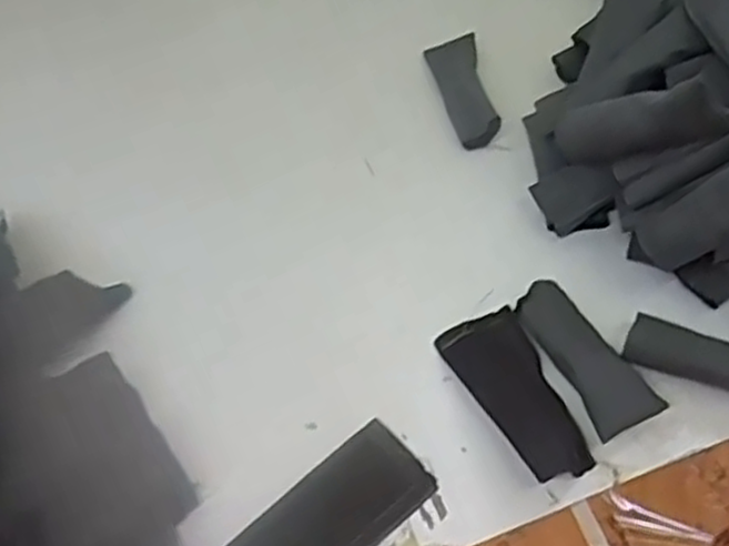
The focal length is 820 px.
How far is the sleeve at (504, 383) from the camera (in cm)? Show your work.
Edges: (480, 317), (575, 476)
True size ≈ 10.6 cm
Size in pixels = √((575 - 480)² + (476 - 317)²) = 185 px
Depth = focal length · true size / size in pixels = 820 · 10.6 / 185 = 47.0 cm
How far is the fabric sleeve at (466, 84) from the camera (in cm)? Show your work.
Edges: (446, 41), (486, 145)
True size ≈ 8.2 cm
Size in pixels = √((486 - 446)² + (145 - 41)²) = 111 px
Depth = focal length · true size / size in pixels = 820 · 8.2 / 111 = 60.6 cm
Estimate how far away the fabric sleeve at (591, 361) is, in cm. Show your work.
Edges: (521, 298), (637, 424)
True size ≈ 9.9 cm
Size in pixels = √((637 - 521)² + (424 - 298)²) = 171 px
Depth = focal length · true size / size in pixels = 820 · 9.9 / 171 = 47.5 cm
